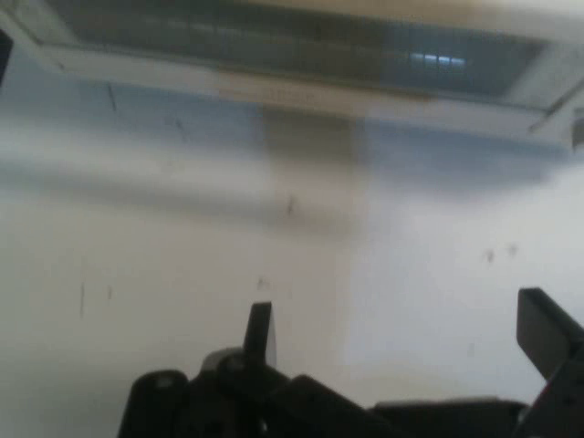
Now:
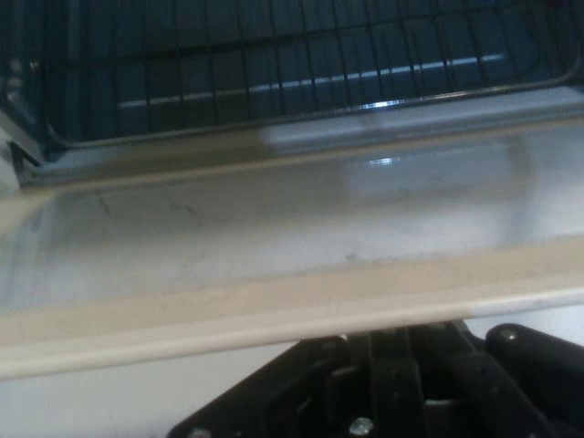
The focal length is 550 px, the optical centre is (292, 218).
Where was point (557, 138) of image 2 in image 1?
[489, 150]
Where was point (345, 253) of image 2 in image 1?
[289, 194]
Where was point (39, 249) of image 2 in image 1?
[55, 123]
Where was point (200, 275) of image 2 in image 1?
[173, 179]
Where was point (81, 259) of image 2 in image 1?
[86, 141]
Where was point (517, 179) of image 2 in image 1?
[444, 174]
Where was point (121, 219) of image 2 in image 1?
[124, 117]
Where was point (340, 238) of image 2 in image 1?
[289, 182]
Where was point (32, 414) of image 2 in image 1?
[24, 246]
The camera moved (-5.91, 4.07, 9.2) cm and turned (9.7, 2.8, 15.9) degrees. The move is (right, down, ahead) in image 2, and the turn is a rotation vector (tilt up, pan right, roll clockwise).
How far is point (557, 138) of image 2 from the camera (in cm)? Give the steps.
Same point in image 1: (489, 150)
Lens distortion: small
With the camera's turn undone = (489, 150) rotated by (-9.7, -2.8, -15.9) degrees = (444, 196)
Shift in x = 444 - 557 = -113 px
Pixels from centre = 444 - 292 = 152 px
Depth = (focal length * move right - pixels from centre * move ahead) / shift = (550 * (-5.91) - 152 * 9.2) / (-113) = (-3250.5 - 1398.4) / (-113) = -4648.9 / (-113) = 41.1 cm
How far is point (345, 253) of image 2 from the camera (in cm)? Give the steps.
Same point in image 1: (289, 194)
Lens distortion: small
With the camera's turn undone = (289, 194) rotated by (-9.7, -2.8, -15.9) degrees = (269, 292)
Shift in x = 269 - 345 = -76 px
Pixels from centre = 269 - 292 = -23 px
Depth = (focal length * move right - pixels from centre * move ahead) / shift = (550 * (-5.91) - (-23) * 9.2) / (-76) = (-3250.5 - (-211.6)) / (-76) = -3038.9 / (-76) = 40.0 cm
